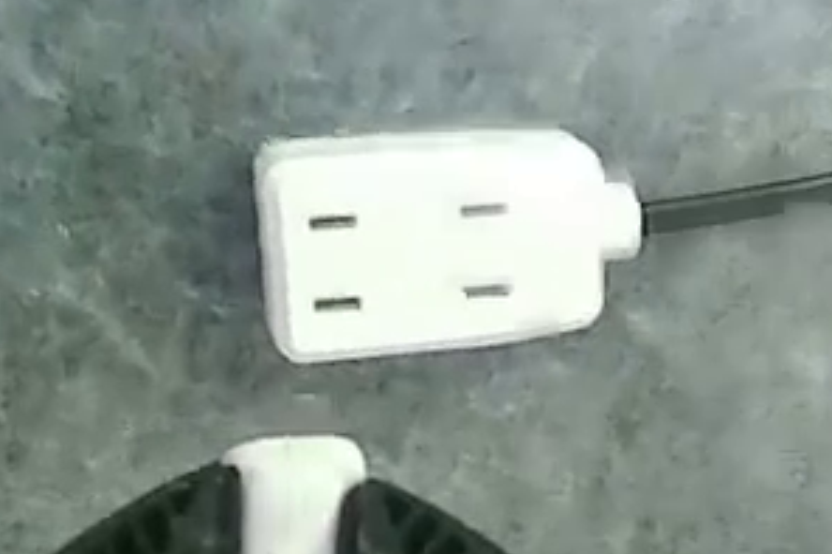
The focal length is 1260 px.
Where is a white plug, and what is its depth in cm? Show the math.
Pixel: (437, 240)
Endpoints: (261, 254), (639, 225)
Size in the image = √((639 − 261)² + (254 − 225)²) = 379 px
Real size ≈ 5.6 cm
Distance = focal length × real size / size in the image = 1260 × 5.6 / 379 = 18.6 cm
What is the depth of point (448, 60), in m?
0.189
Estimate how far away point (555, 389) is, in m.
0.210
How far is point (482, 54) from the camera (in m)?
0.190
